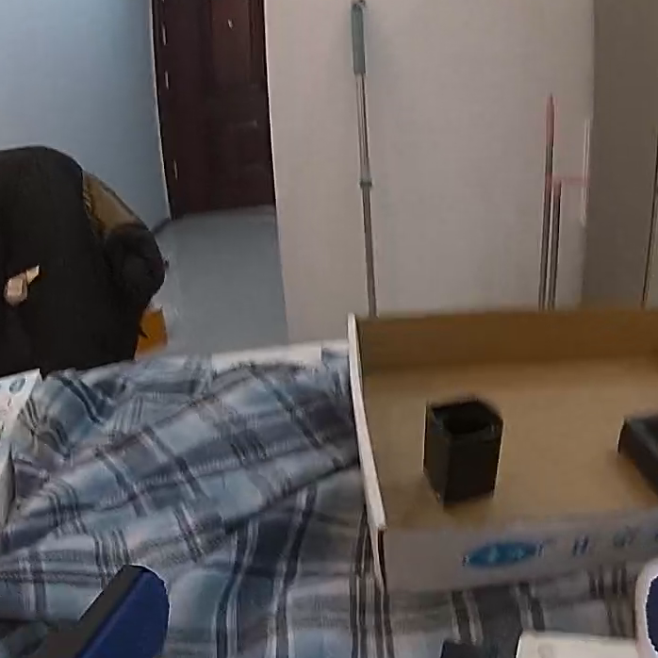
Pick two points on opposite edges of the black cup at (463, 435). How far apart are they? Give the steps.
True span ≈ 5.0 cm
Opposite edges: (463, 398), (463, 503)
Apparent span = 503 - 398 = 105 px
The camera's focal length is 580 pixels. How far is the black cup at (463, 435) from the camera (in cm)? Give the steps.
Depth = focal length · true span / apparent span = 580 · 5.0 / 105 = 27.6 cm
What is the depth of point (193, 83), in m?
3.568
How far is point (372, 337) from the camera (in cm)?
36.0
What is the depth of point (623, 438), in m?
0.300
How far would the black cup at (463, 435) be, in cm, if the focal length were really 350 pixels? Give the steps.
Depth = focal length · true span / apparent span = 350 · 5.0 / 105 = 16.7 cm
